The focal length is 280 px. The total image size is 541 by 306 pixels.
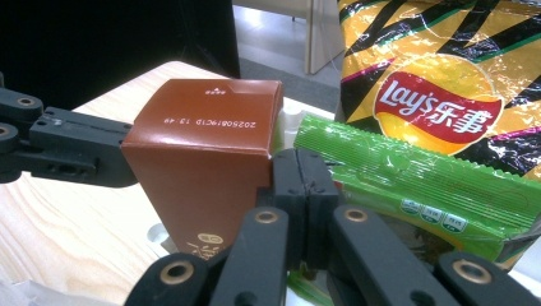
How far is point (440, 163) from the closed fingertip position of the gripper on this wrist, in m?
0.074

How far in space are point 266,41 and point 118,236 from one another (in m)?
2.155

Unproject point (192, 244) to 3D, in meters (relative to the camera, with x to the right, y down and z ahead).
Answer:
(-0.034, 0.040, 0.121)

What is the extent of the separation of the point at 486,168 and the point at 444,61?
0.198 ft

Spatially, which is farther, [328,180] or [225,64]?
[225,64]

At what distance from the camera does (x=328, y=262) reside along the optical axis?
77 mm

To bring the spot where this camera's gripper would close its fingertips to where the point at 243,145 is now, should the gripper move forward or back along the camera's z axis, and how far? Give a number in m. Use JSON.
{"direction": "back", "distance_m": 0.022}

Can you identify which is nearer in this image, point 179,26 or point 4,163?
point 4,163

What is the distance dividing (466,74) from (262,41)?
7.354ft

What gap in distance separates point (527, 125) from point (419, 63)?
57 mm

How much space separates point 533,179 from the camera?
0.393 feet

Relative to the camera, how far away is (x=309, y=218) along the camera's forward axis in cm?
7.6

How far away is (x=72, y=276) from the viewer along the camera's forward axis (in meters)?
0.257

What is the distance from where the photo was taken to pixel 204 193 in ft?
0.347

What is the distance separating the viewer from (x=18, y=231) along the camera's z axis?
29.6 centimetres

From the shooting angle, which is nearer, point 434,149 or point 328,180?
point 328,180

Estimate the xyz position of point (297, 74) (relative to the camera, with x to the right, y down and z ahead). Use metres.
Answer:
(0.179, -0.511, 1.798)

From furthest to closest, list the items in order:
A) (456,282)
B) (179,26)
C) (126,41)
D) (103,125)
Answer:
(179,26) > (126,41) > (103,125) > (456,282)

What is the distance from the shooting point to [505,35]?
128mm

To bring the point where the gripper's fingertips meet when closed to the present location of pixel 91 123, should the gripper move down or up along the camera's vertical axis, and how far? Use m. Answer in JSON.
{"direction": "up", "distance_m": 0.019}

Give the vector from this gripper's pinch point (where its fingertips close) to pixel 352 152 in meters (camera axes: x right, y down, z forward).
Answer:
(0.036, -0.007, 0.039)

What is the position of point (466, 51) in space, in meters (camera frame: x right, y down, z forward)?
(0.099, -0.052, 0.139)

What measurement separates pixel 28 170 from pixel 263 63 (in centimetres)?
195.2

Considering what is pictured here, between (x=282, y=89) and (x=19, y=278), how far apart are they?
31.9cm

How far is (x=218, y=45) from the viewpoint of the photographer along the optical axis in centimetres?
137.0

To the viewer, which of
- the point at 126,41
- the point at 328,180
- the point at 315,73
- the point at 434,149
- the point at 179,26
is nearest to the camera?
the point at 328,180

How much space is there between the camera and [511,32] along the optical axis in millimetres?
126
